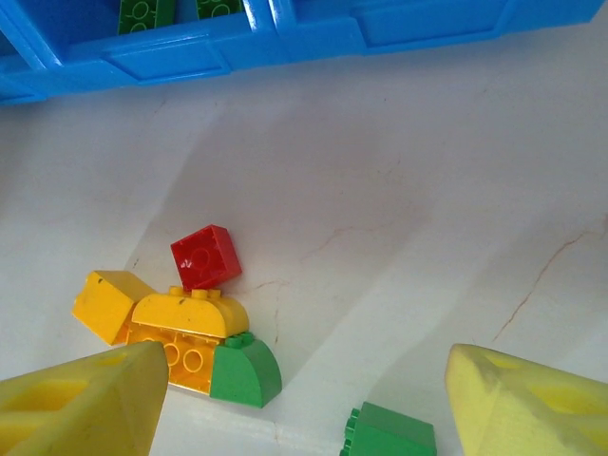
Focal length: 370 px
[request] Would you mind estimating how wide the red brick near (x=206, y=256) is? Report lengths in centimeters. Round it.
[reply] 4 cm.
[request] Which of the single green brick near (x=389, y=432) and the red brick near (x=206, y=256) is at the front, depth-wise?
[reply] The single green brick.
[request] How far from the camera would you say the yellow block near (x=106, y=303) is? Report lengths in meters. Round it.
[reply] 0.23 m.
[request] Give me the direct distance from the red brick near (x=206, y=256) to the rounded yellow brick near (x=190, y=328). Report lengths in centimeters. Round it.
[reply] 4 cm.
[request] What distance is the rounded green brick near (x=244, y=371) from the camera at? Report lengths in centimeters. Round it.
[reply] 20 cm.
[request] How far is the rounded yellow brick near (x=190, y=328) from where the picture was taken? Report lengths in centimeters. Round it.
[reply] 21 cm.
